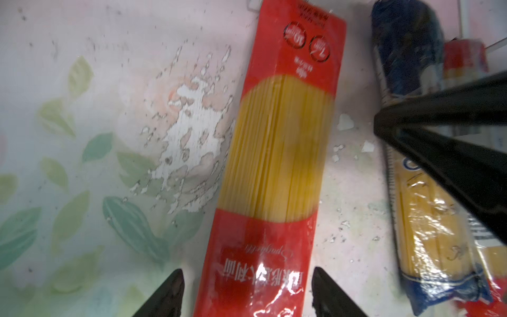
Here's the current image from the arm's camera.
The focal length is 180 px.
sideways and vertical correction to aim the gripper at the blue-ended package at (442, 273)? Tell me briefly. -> 17.7 cm to the right and 6.2 cm down, then it's aligned.
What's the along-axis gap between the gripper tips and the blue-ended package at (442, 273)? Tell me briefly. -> It's 4.1 cm.
